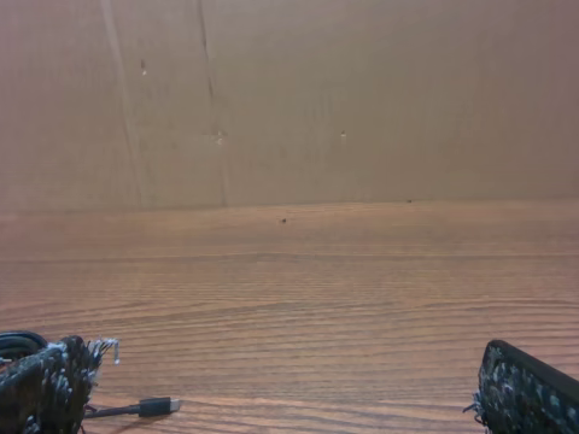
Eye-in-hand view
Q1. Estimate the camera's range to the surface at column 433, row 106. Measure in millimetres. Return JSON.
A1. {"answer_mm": 555}

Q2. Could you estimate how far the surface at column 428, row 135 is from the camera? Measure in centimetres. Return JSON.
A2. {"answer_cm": 57.2}

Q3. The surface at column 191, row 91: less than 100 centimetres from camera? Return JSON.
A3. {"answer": true}

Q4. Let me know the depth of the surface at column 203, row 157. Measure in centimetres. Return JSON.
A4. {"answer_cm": 61.9}

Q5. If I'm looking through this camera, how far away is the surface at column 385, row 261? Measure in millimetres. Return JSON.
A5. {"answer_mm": 467}

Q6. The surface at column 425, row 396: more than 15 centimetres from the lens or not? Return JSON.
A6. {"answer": true}

